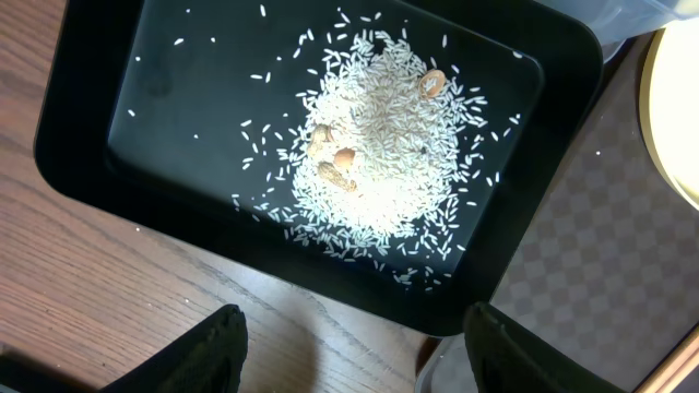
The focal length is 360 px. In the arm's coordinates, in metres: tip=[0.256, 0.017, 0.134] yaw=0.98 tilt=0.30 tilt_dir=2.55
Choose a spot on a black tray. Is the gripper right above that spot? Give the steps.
Black tray: pixel (89, 130)
Going straight down, the gripper lands at: (350, 216)
Offset right in the picture ≈ -0.162 m
Offset up in the picture ≈ 0.054 m
Picture right, in the arm's axes = (cos(yaw), sin(yaw)) = (cos(0.98), sin(0.98)) = (0.557, 0.830)
Picture up, in the arm's axes = (-sin(yaw), cos(yaw)) = (-0.830, 0.557)
Move = offset right * picture right + offset up * picture up = -0.162 * (0.557, 0.830) + 0.054 * (-0.830, 0.557) = (-0.135, -0.104) m
New position = tip + move = (0.256, 0.017) + (-0.135, -0.104) = (0.121, -0.087) m
Distance to move = sqrt((-0.135)^2 + (-0.104)^2) = 0.170 m
Lined up (within 0.02 m)? 0.170 >= 0.02, so no
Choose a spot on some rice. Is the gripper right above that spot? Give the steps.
Rice: pixel (381, 164)
Going straight down, the gripper lands at: (350, 216)
Offset right in the picture ≈ 0.019 m
Offset up in the picture ≈ 0.034 m
Picture right, in the arm's axes = (cos(yaw), sin(yaw)) = (cos(0.98), sin(0.98)) = (0.557, 0.830)
Picture up, in the arm's axes = (-sin(yaw), cos(yaw)) = (-0.830, 0.557)
Move = offset right * picture right + offset up * picture up = 0.019 * (0.557, 0.830) + 0.034 * (-0.830, 0.557) = (-0.018, 0.035) m
New position = tip + move = (0.256, 0.017) + (-0.018, 0.035) = (0.238, 0.052) m
Distance to move = sqrt((-0.018)^2 + 0.035^2) = 0.039 m
Lined up (within 0.02 m)? 0.039 >= 0.02, so no
